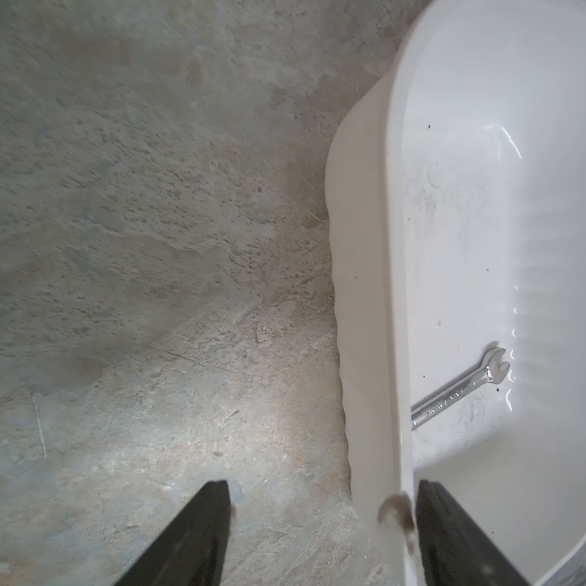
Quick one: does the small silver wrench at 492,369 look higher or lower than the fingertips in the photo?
Higher

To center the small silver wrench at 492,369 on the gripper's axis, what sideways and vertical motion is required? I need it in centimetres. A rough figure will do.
11 centimetres right, 5 centimetres down

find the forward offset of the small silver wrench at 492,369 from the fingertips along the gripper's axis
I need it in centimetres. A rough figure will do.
Roughly 11 centimetres

